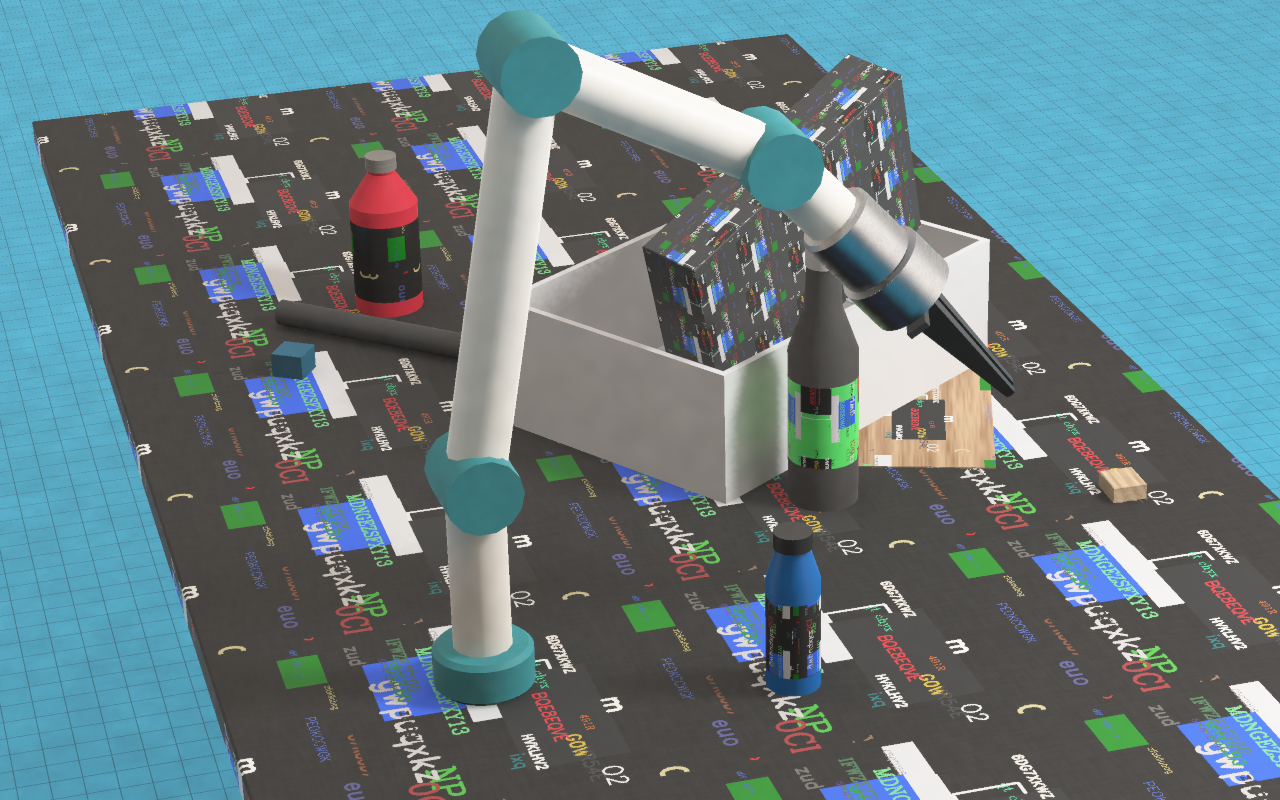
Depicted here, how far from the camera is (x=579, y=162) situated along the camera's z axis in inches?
133.35

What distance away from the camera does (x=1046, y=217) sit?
18.035 ft

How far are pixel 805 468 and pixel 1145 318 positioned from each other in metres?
2.580

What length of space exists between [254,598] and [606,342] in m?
0.387

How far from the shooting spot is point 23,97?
621.1cm

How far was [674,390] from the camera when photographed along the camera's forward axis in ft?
8.629

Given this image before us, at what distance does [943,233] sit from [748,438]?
0.352 metres

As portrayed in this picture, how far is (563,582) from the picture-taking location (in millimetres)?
2519

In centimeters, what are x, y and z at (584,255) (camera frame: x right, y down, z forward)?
(-5.6, -14.7, 314.6)

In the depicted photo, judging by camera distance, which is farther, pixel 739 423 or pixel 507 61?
pixel 739 423

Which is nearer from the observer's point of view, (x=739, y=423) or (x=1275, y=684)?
(x=1275, y=684)

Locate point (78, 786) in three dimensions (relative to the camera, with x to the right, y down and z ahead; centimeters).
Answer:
(-70.0, 48.2, 386.4)

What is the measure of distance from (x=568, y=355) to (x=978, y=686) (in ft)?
1.771

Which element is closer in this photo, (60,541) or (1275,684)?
(1275,684)

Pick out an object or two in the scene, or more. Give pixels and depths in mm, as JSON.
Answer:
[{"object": "block", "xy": [293, 360], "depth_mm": 2882}]

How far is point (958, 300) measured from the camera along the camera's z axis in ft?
9.277

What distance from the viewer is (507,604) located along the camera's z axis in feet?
7.671

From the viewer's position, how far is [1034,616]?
2449 mm
